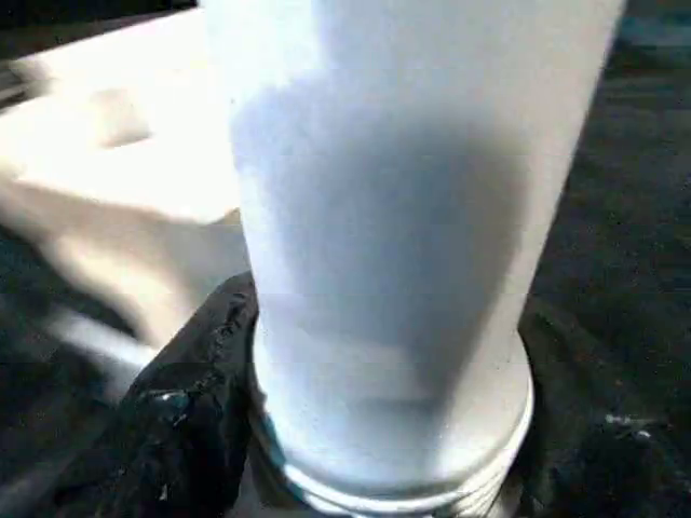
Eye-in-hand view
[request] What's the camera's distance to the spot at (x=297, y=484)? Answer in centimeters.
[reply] Around 7.7 cm.
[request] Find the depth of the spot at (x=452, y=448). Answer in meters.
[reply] Its depth is about 0.071 m.
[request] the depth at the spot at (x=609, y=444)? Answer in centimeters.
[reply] It's roughly 6.1 cm from the lens.
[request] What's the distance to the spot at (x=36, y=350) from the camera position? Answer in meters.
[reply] About 0.153 m from the camera.
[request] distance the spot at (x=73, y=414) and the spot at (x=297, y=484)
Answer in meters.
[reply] It comes to 0.096 m.
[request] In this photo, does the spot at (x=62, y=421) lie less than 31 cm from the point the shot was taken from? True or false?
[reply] True.
